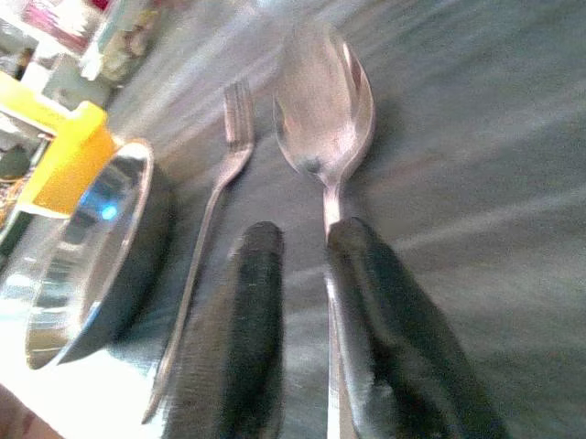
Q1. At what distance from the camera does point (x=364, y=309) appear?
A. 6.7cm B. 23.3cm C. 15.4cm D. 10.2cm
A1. A

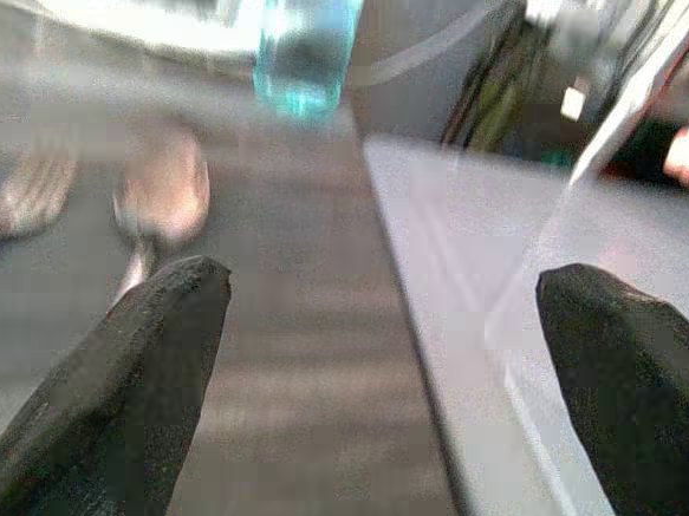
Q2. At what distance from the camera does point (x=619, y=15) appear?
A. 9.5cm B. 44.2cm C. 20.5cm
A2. B

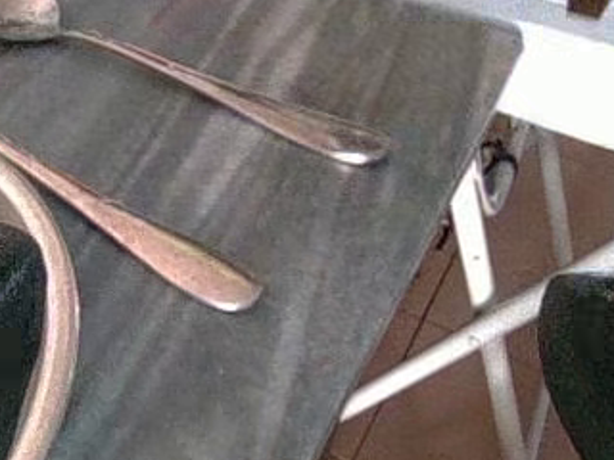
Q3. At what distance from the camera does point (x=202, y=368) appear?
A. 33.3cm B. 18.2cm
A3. B

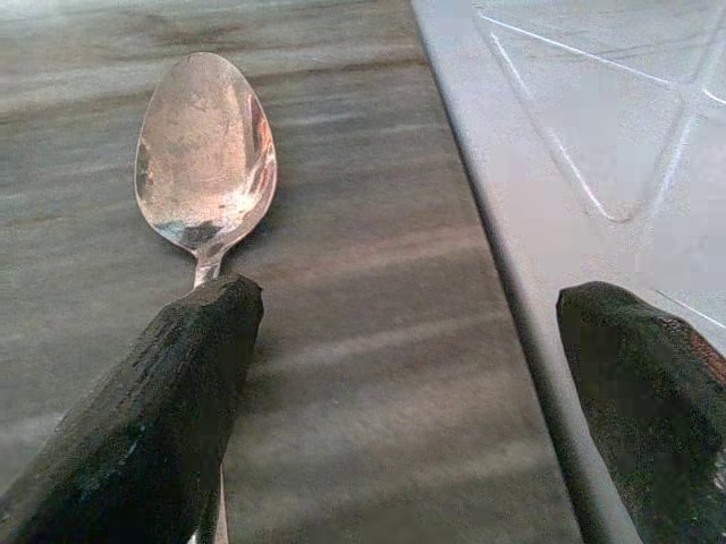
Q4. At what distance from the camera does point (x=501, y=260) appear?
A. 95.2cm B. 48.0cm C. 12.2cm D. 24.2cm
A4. C

